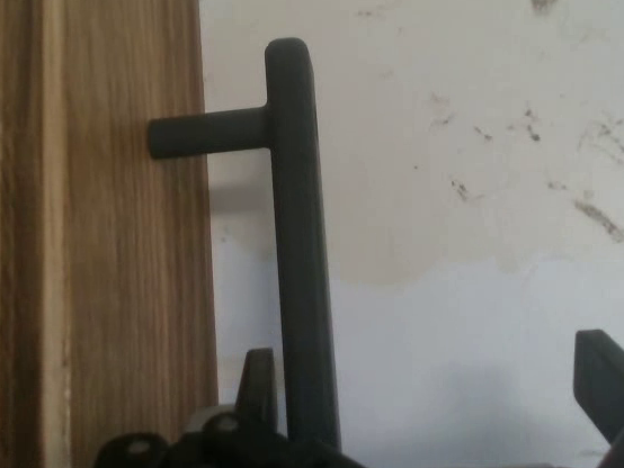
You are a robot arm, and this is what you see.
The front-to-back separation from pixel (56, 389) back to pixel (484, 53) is 5 inches.
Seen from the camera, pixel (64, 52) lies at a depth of 7 inches.
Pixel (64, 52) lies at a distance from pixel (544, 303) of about 7 inches.
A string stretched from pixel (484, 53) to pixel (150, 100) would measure 5 inches.
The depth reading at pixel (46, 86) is 7 inches.
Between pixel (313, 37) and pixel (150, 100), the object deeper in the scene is pixel (313, 37).
